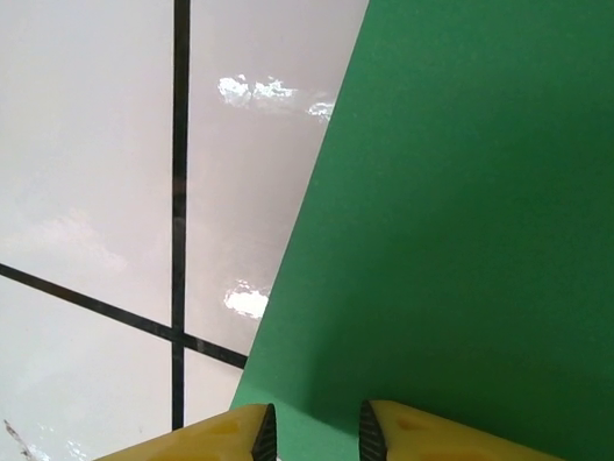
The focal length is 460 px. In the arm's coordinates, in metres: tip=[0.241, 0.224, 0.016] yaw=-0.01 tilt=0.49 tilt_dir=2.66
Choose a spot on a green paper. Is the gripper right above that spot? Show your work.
Green paper: pixel (478, 275)
Spot straight below the gripper: (330, 411)
Offset right in the image: about 0.028 m
Offset up in the image: about 0.033 m
Image right, in the arm's axes = (cos(yaw), sin(yaw)) = (cos(-0.01), sin(-0.01)) = (1.000, -0.010)
Image up, in the arm's axes = (-sin(yaw), cos(yaw)) = (0.010, 1.000)
Move = offset right * image right + offset up * image up = 0.028 * (1.000, -0.010) + 0.033 * (0.010, 1.000) = (0.028, 0.033) m
Target = tip + move = (0.241, 0.224) + (0.028, 0.033) = (0.269, 0.257) m
Length of the move = sqrt(0.028^2 + 0.033^2) = 0.043 m
Lined up (within 0.02 m)? 0.043 >= 0.02, so no
